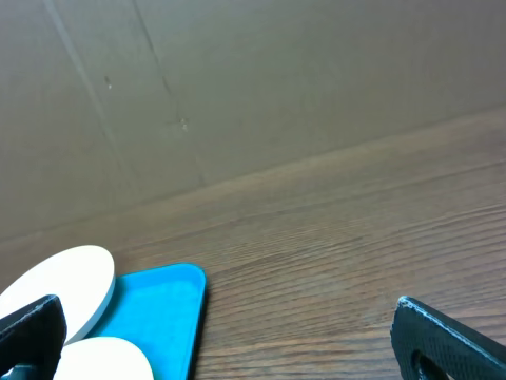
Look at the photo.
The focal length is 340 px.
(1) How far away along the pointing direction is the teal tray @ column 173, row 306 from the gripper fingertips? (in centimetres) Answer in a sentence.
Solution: The teal tray @ column 173, row 306 lies ahead of the gripper tips, along the gripper axis, by 21.9 cm.
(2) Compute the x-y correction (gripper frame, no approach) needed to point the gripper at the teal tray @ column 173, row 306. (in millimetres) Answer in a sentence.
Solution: In the gripper's frame, pointing the fingers straight at the teal tray @ column 173, row 306 calls for a shift of 61 mm left and 205 mm down.
